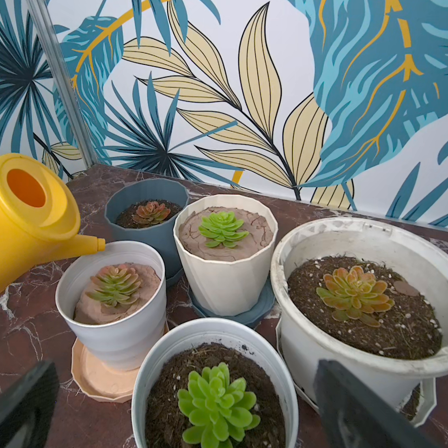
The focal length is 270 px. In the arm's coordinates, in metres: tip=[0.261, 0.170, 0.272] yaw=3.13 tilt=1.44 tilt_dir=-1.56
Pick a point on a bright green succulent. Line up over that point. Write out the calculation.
Bright green succulent: at (216, 402)
Spot straight below the gripper: below the image
Gap right in the image: about 0.006 m
Gap up in the image: about 0.049 m
Image right, in the arm's axes = (cos(yaw), sin(yaw)) = (cos(3.13), sin(3.13)) = (-1.000, 0.012)
Image up, in the arm's axes = (-sin(yaw), cos(yaw)) = (-0.012, -1.000)
Move = gap right * image right + gap up * image up = 0.006 * (-1.000, 0.012) + 0.049 * (-0.012, -1.000) = (-0.007, -0.049) m
New position = tip + move = (0.261, 0.170) + (-0.007, -0.049) = (0.254, 0.121) m
Length of the move = sqrt((-0.007)^2 + (-0.049)^2) = 0.049 m
Lined up already (within 0.02 m)? 0.049 >= 0.02, so no
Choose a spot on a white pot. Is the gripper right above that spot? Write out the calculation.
White pot: at (200, 331)
Spot straight below the gripper: below the image
Gap right in the image: about -0.005 m
Gap up in the image: about 0.117 m
Image right, in the arm's axes = (cos(yaw), sin(yaw)) = (cos(3.13), sin(3.13)) = (-1.000, 0.012)
Image up, in the arm's axes = (-sin(yaw), cos(yaw)) = (-0.012, -1.000)
Move = gap right * image right + gap up * image up = -0.005 * (-1.000, 0.012) + 0.117 * (-0.012, -1.000) = (0.004, -0.117) m
New position = tip + move = (0.261, 0.170) + (0.004, -0.117) = (0.265, 0.053) m
Length of the move = sqrt(0.004^2 + (-0.117)^2) = 0.117 m
Lined up (within 0.02 m)? 0.117 >= 0.02, so no
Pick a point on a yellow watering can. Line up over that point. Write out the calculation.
Yellow watering can: at (14, 229)
Spot straight below the gripper: below the image
Gap right in the image: about -0.154 m
Gap up in the image: about 0.136 m
Image right, in the arm's axes = (cos(yaw), sin(yaw)) = (cos(3.13), sin(3.13)) = (-1.000, 0.012)
Image up, in the arm's axes = (-sin(yaw), cos(yaw)) = (-0.012, -1.000)
Move = gap right * image right + gap up * image up = -0.154 * (-1.000, 0.012) + 0.136 * (-0.012, -1.000) = (0.152, -0.138) m
New position = tip + move = (0.261, 0.170) + (0.152, -0.138) = (0.413, 0.032) m
Length of the move = sqrt(0.152^2 + (-0.138)^2) = 0.205 m
Lined up already (within 0.02 m)? 0.205 >= 0.02, so no
